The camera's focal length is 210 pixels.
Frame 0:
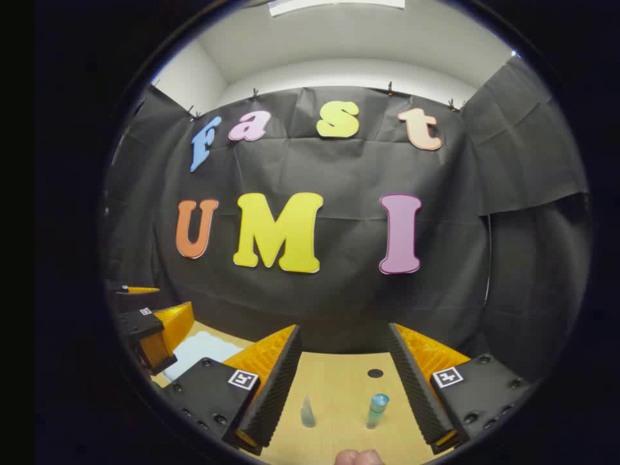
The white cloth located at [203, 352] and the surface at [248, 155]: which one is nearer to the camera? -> white cloth located at [203, 352]
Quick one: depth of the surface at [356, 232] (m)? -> 0.779
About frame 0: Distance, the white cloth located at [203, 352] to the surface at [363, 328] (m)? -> 0.690
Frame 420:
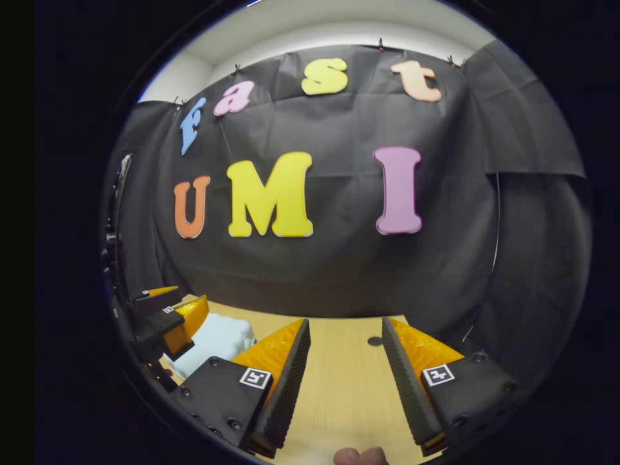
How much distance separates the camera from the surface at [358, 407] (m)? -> 0.337
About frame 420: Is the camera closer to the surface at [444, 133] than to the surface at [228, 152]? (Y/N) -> Y
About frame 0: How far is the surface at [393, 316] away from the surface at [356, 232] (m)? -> 0.411
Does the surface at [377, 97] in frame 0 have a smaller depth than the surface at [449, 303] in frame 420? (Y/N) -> N
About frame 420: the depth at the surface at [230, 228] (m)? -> 0.802
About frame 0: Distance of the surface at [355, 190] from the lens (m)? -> 0.801
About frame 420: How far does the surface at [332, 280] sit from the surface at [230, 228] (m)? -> 0.455
